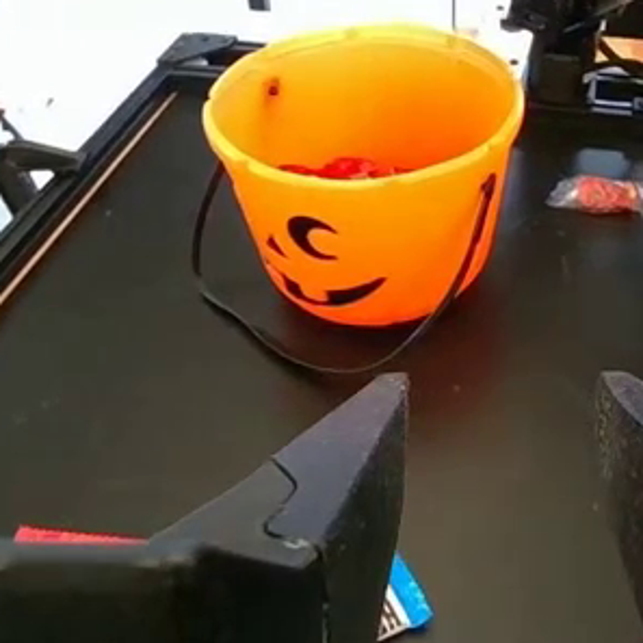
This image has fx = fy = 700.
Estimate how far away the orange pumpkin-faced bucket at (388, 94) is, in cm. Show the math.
True size ≈ 18.8 cm
Edge pixels: (328, 33), (445, 296)
Size in pixels = sqrt((445 - 328)^2 + (296 - 33)^2) = 288 px
Distance from the camera = focal length * true size / size in pixels = 700 * 18.8 / 288 = 45.7 cm
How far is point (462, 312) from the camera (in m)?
0.458
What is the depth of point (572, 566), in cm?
34.1
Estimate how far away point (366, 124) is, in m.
0.483
